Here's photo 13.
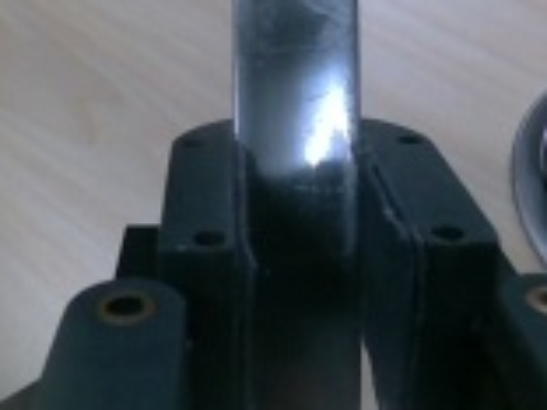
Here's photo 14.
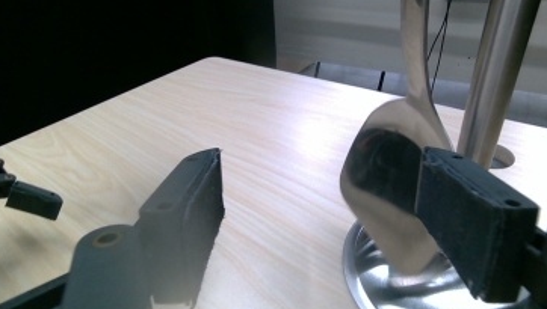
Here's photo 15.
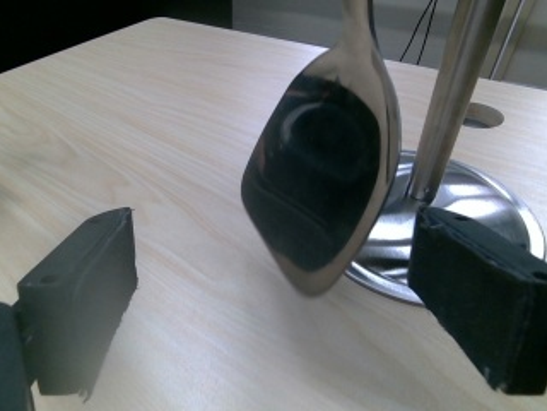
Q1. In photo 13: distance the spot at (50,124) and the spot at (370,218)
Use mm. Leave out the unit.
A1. 219

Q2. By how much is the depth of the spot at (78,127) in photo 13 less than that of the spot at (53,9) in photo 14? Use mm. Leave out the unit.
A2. 649

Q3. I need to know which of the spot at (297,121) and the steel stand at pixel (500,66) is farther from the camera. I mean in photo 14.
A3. spot at (297,121)

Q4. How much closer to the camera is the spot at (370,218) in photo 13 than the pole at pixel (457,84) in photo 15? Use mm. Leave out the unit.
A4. 108

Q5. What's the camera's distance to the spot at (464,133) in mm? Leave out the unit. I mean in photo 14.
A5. 170

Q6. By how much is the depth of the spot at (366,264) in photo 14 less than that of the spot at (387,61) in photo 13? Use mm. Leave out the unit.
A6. 51

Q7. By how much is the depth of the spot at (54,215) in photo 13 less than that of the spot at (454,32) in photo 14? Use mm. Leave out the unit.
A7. 923

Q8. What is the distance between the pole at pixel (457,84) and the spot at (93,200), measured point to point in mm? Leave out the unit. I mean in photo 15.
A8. 253

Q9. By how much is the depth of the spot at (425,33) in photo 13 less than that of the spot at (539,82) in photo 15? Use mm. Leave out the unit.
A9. 895

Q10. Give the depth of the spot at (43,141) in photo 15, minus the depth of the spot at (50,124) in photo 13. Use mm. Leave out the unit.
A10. 69

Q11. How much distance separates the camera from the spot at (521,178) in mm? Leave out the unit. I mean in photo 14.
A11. 300

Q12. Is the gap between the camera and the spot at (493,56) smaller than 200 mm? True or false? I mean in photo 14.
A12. true

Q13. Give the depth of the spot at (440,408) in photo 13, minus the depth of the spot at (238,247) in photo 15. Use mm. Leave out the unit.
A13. -164

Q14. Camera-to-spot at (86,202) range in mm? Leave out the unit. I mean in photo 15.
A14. 277

